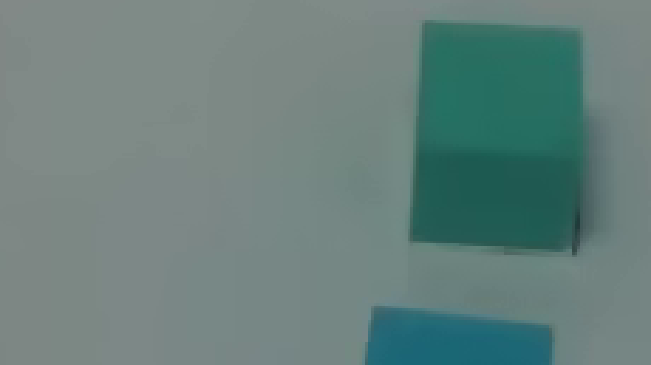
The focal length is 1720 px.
The physical width of the teal-green cube comes out to 40 millimetres.
The camera is separated from the teal-green cube by 414 millimetres.
